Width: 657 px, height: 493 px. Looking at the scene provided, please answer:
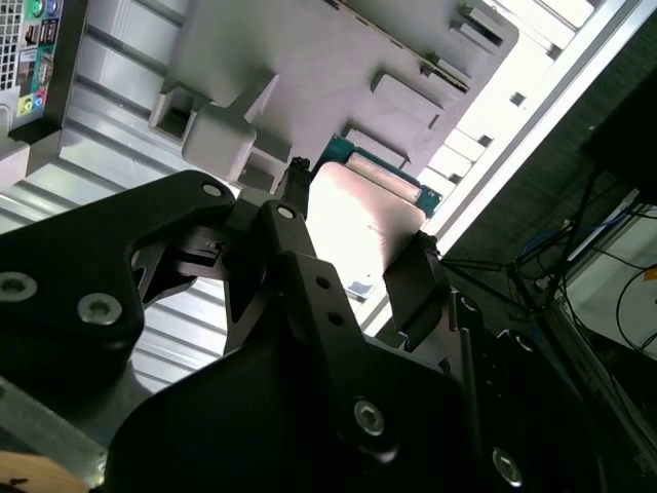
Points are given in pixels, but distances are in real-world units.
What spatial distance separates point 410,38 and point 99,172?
286 mm

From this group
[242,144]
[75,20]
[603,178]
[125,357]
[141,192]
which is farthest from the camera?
[603,178]

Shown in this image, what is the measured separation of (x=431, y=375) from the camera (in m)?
0.086

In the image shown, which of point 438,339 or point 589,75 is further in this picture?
point 589,75

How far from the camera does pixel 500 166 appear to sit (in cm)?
35.4

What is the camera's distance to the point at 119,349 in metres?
0.061

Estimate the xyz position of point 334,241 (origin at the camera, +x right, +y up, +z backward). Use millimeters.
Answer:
(3, 1, -148)

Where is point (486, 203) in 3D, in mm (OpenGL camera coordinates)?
(146, 37, -373)

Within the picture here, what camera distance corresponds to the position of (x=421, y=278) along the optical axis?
0.441 feet

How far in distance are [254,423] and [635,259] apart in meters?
1.497

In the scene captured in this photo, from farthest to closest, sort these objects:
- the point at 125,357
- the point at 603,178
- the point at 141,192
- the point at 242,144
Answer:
the point at 603,178
the point at 242,144
the point at 141,192
the point at 125,357

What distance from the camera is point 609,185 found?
1.222m

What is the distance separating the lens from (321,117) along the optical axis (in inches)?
12.85

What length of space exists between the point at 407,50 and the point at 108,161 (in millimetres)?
268

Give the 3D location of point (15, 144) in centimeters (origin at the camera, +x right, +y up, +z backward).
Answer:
(-22.0, 7.1, -28.5)

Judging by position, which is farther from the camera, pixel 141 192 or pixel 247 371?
pixel 141 192

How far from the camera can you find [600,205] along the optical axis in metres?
1.252

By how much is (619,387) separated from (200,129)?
126.3 centimetres

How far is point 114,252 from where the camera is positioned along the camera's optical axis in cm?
7.3

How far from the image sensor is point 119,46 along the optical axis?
0.307 metres

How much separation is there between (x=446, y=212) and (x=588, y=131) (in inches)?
41.02

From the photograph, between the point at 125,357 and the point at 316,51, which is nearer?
the point at 125,357

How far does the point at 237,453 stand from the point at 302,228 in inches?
2.36
